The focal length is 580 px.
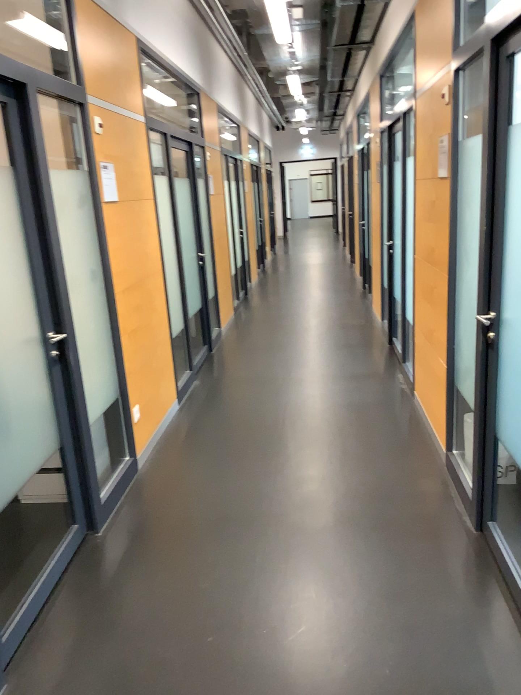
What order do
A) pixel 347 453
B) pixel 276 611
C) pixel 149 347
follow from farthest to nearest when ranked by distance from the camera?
pixel 149 347, pixel 347 453, pixel 276 611

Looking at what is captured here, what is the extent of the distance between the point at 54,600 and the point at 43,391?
2.83ft

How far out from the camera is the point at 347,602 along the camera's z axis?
7.38 feet

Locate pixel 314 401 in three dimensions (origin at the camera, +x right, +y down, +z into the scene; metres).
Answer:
(0.42, 0.47, 4.41)

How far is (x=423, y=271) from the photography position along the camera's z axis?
3461mm

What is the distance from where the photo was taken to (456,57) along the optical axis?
7.86ft

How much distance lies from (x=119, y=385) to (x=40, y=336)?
759 millimetres

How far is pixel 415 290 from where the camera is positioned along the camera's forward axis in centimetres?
356

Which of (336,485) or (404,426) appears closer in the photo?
(336,485)

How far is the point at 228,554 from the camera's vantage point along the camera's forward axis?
2.61m

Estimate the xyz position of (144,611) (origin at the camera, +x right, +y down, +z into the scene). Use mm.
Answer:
(-458, 1074, 2287)

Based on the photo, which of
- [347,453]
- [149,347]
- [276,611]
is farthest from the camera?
[149,347]

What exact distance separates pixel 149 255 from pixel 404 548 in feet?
8.21

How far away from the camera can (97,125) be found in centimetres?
306

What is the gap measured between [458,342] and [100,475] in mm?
1868

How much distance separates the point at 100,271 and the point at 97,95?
3.08 feet

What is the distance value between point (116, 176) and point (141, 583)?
87.4 inches

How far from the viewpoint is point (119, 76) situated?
3.47m

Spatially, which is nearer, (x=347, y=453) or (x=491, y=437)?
(x=491, y=437)

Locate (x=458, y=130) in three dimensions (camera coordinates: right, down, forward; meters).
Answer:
(0.79, -0.83, 2.29)

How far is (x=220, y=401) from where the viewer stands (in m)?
4.57

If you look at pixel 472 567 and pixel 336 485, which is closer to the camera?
pixel 472 567

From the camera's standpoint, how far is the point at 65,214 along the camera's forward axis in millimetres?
2777
